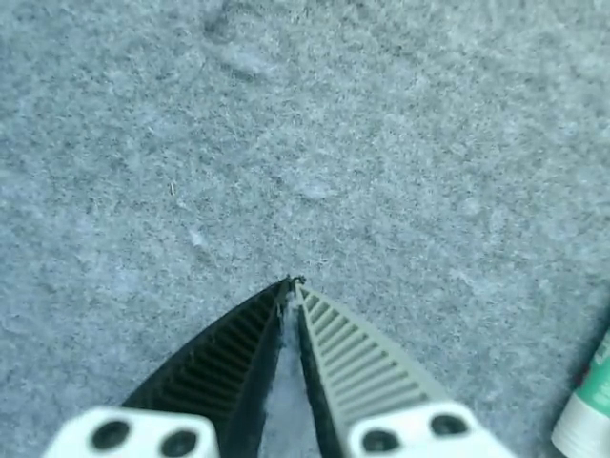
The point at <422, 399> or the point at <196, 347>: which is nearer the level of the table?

the point at <196, 347>

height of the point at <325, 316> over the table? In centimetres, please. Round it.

4 centimeters

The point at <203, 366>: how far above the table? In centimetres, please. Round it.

6 centimeters

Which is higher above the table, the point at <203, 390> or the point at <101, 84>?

the point at <203, 390>

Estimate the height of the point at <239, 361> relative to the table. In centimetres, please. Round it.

6 centimeters

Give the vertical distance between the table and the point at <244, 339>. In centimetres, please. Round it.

5 centimeters

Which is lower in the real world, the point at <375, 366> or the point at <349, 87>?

the point at <349, 87>

